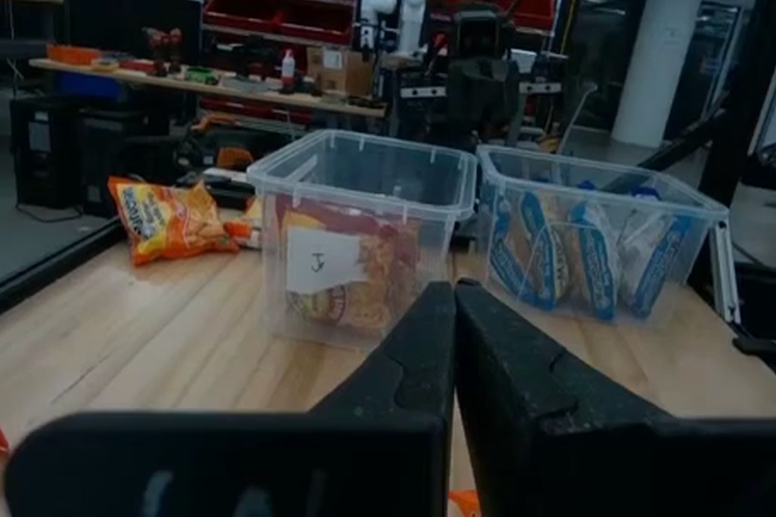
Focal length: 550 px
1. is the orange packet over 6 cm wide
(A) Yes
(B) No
(A)
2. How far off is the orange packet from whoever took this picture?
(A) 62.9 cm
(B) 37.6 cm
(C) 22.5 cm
(A)
